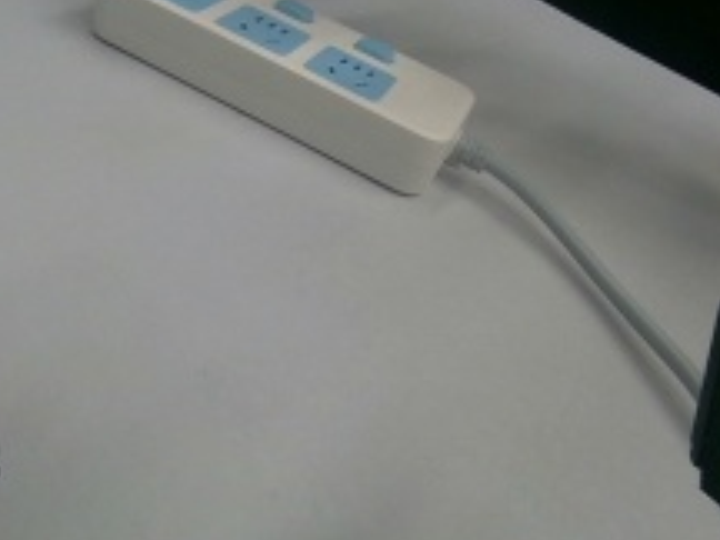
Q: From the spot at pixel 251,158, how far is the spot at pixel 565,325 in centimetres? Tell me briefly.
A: Roughly 13.5 centimetres.
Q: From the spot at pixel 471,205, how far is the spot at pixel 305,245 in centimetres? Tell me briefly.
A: Roughly 9.4 centimetres.
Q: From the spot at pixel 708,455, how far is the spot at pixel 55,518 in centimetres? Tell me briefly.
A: Roughly 12.9 centimetres.
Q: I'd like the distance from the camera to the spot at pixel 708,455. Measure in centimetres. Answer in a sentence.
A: I'd estimate 9.3 centimetres.
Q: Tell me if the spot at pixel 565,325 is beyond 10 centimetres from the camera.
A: yes
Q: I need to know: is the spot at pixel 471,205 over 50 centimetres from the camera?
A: no
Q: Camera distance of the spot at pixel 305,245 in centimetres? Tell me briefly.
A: 25.6 centimetres or so.
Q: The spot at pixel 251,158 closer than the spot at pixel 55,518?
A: no
